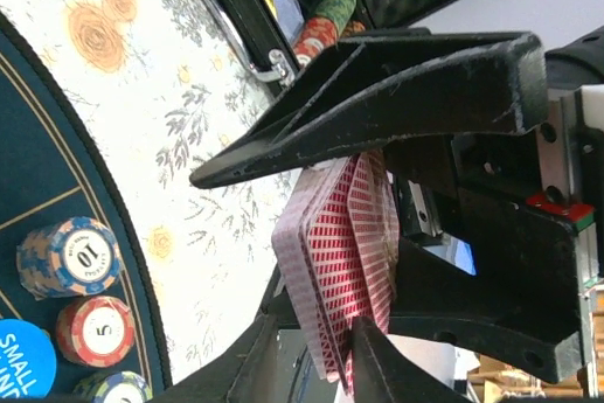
Query: Were the blue disc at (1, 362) dragged directly toward the gripper, would it drift left or right in this view?
Result: Right.
Query: If this photo were flipped horizontally, which side would the blue disc be on, left or right?
Result: Right.
